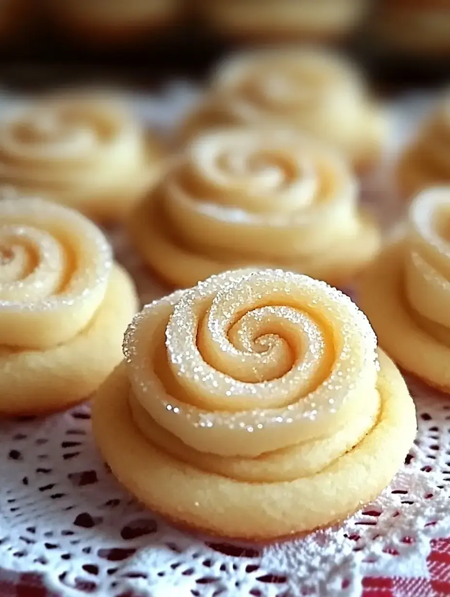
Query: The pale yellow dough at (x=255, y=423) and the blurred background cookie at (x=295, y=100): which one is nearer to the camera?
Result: the pale yellow dough
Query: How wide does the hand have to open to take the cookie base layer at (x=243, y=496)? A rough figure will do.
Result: 5 cm
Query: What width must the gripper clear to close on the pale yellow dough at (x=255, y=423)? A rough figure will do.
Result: 5 cm
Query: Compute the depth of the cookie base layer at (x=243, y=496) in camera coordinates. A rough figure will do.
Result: 19 cm
